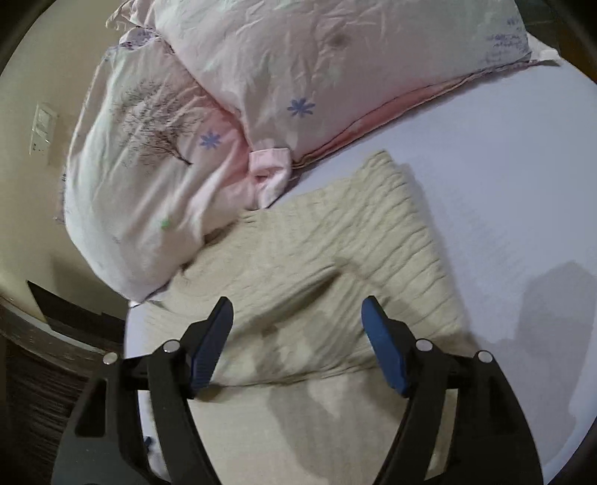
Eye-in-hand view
Does the spot at pixel column 291, row 159 lie farther from the camera than the spot at pixel column 352, row 261?
yes
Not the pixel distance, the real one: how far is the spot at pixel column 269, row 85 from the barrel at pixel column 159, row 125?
This photo doesn't show any barrel.
So how far away from us is the sweater at pixel column 336, row 261 in this picture?
17.7cm
Give the 3D distance separating the spot at pixel column 141, row 211 and the spot at pixel column 307, row 157.
23.4cm
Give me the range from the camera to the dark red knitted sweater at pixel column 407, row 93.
I'd need a view that shows the dark red knitted sweater, and this one doesn't.
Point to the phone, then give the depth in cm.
This photo doesn't show any phone.
